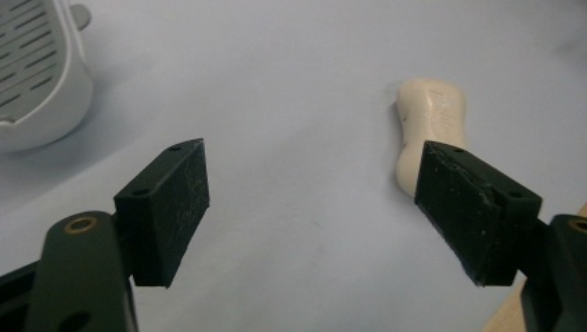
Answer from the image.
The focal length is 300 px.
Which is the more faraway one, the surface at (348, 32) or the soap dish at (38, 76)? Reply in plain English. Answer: My answer is the surface at (348, 32).
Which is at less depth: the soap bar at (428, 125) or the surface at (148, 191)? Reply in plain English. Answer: The surface at (148, 191) is in front.
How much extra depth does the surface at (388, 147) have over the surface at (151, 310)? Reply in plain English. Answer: About 6.0 centimeters.
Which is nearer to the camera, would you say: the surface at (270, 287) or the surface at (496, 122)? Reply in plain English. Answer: That would be the surface at (270, 287).
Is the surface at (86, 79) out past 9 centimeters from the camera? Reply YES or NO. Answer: YES.
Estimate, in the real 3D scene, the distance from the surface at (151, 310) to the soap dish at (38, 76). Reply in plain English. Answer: I get 14.9 centimeters.
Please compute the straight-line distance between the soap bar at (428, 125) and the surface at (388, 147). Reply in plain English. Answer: Approximately 3.3 centimeters.
